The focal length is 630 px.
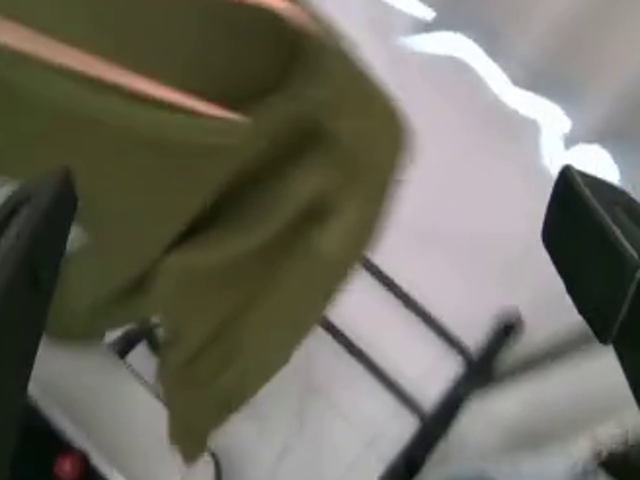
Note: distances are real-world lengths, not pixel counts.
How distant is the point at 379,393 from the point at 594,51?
2.621 ft

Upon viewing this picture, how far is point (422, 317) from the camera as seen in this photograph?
3.857ft

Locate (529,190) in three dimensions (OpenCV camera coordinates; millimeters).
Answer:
(437, -107, 1370)

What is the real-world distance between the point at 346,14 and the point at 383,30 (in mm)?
93

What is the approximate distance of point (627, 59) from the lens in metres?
1.246

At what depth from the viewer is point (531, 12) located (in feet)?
4.355

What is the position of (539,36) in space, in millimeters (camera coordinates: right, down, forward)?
(457, -428, 1345)

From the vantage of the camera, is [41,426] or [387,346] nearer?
[41,426]

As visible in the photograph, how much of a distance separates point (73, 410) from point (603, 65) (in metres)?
1.163

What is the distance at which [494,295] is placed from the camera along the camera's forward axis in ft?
4.084

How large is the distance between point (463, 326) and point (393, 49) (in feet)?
2.132

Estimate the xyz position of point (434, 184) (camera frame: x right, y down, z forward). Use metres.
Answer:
(0.230, -0.115, 1.320)

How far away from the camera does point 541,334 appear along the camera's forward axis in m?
1.232

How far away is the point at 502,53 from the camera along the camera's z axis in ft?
4.733

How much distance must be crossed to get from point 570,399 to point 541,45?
28.02 inches

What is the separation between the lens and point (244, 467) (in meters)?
0.998

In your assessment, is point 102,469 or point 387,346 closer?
point 102,469

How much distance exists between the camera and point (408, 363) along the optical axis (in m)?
1.134

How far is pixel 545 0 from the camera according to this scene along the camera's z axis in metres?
1.290

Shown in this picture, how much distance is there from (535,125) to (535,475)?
3.248ft
